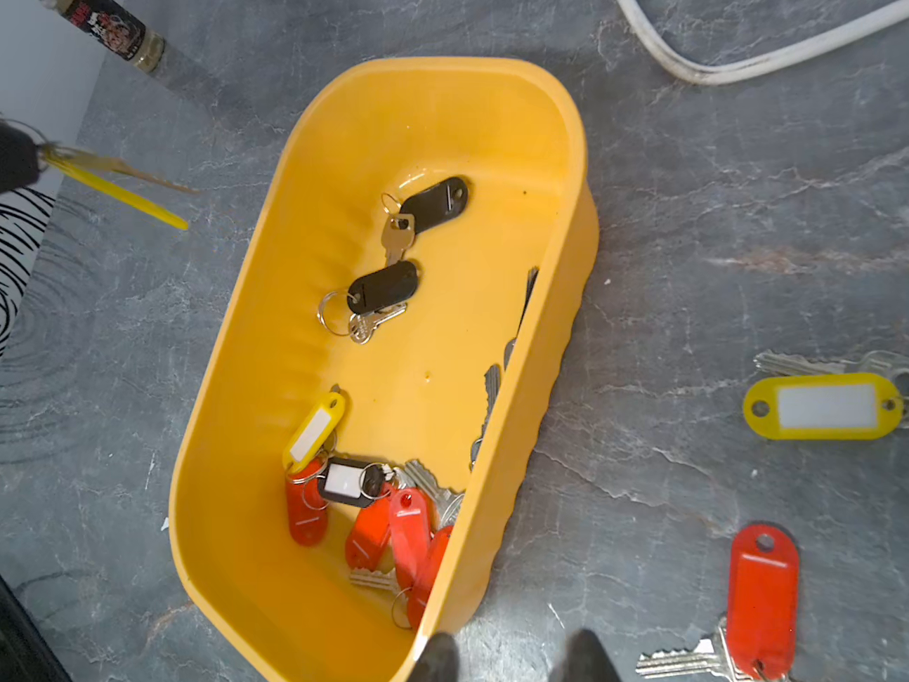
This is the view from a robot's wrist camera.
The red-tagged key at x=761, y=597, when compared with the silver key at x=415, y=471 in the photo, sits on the right.
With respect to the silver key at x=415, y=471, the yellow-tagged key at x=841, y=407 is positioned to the right in the frame.
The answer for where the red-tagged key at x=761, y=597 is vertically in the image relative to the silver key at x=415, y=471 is down.
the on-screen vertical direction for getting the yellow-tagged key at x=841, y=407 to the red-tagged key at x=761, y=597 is down
